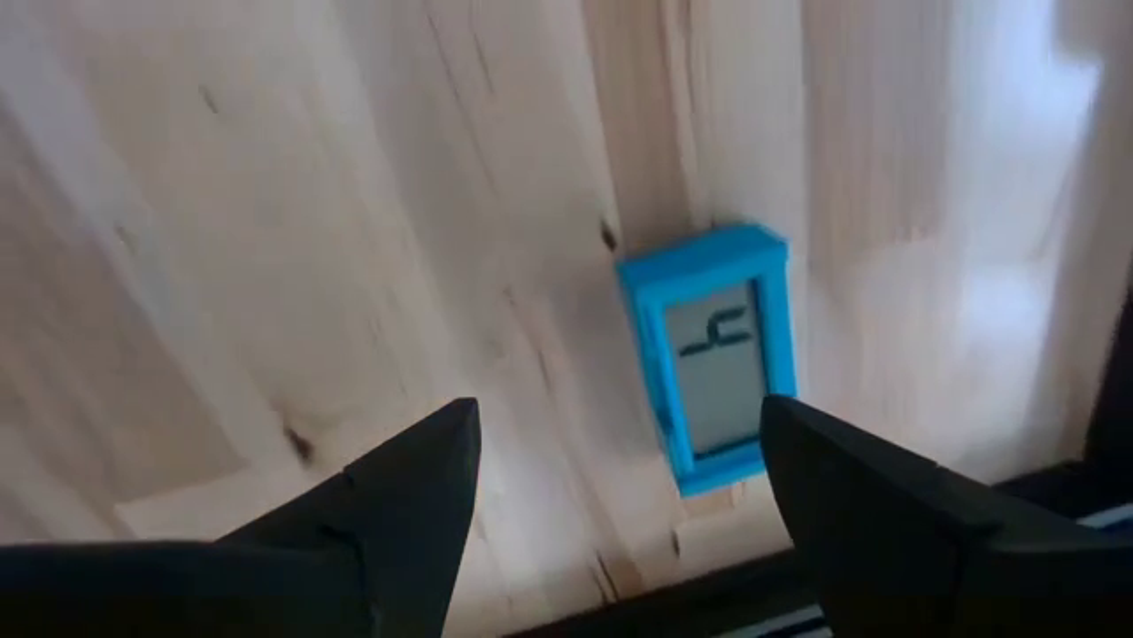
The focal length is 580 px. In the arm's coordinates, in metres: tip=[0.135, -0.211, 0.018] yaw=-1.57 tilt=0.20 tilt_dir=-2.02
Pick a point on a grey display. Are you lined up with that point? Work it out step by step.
Grey display: pixel (714, 321)
Going straight down, the gripper lands at: (599, 337)
Error right in the image ~ 0.024 m
Error up in the image ~ 0.008 m
Image right, in the arm's axes = (cos(yaw), sin(yaw)) = (cos(-1.57), sin(-1.57)) = (0.001, -1.000)
Image up, in the arm's axes = (-sin(yaw), cos(yaw)) = (1.000, 0.001)
Move = error right * image right + error up * image up = 0.024 * (0.001, -1.000) + 0.008 * (1.000, 0.001) = (0.008, -0.024) m
Target = tip + move = (0.135, -0.211) + (0.008, -0.024) = (0.143, -0.235) m
Length of the move = sqrt(0.008**2 + (-0.024)**2) = 0.025 m
Lined up (within 0.02 m)? 0.025 >= 0.02, so no
